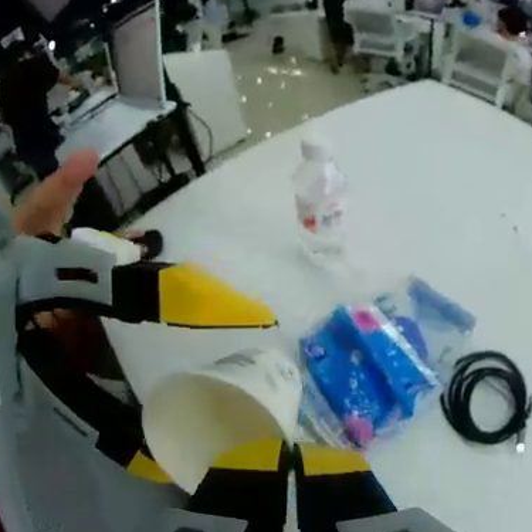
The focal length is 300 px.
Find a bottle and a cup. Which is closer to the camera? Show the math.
Bottle: at (319, 185), depth: about 29.4 cm
Cup: at (200, 413), depth: about 11.8 cm
Depths: 11.8 < 29.4
Answer: cup
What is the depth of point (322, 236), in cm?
34.4
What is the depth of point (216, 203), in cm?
49.6
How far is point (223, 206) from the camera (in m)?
0.488
